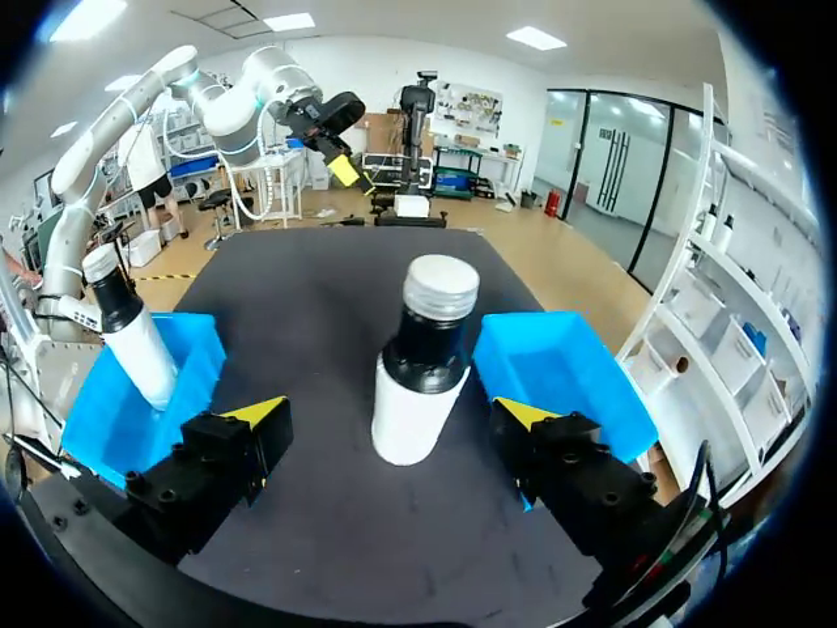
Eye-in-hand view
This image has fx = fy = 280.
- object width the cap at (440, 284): 3.9cm
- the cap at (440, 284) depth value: 14.1cm
